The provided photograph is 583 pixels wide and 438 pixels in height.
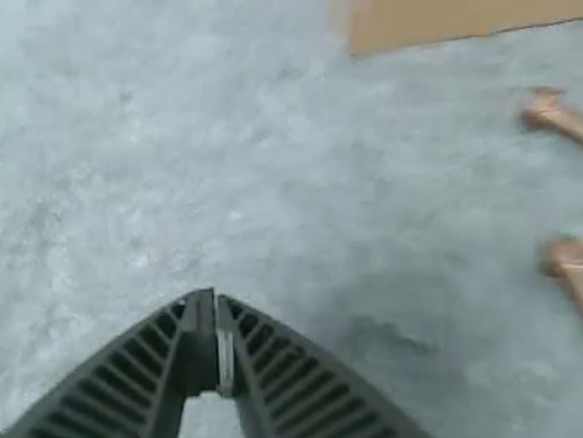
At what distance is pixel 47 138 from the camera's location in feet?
0.893

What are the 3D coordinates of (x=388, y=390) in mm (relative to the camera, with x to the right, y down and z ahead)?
(34, 59, 233)

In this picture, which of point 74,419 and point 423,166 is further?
point 423,166

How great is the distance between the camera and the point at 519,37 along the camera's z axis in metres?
0.308

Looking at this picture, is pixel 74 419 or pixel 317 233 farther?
pixel 317 233

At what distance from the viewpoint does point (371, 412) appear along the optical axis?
9.1 centimetres

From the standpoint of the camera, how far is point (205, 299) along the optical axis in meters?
0.120

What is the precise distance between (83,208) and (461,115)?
0.538ft

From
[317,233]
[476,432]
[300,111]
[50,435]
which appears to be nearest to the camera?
[50,435]

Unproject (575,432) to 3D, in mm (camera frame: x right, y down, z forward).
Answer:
(95, 72, 230)

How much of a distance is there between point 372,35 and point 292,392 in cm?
22.4

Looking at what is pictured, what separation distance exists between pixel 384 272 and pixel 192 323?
149 mm

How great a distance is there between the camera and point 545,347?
243mm

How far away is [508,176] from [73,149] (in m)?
0.180

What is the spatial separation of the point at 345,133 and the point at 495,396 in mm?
118

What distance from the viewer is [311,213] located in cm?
26.2

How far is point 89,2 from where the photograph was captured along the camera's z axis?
308mm

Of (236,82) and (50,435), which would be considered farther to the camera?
(236,82)

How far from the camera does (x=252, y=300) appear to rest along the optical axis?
245 millimetres

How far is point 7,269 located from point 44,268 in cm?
1.4

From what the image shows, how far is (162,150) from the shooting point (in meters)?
0.273

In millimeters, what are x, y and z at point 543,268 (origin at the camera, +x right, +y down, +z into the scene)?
(95, 18, 255)

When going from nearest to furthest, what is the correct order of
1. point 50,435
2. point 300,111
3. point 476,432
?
point 50,435
point 476,432
point 300,111
